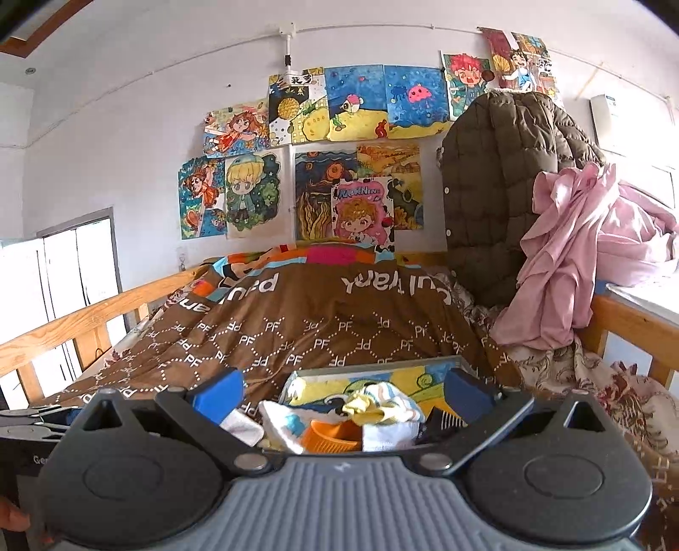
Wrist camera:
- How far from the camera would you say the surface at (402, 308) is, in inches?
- 29.3 in
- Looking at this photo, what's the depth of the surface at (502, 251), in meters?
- 0.751 m
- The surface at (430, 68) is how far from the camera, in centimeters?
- 106.9 cm
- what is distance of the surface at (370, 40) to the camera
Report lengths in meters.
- 1.057 m
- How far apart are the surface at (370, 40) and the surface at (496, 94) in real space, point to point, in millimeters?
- 700 mm
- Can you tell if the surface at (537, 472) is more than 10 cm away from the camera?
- No
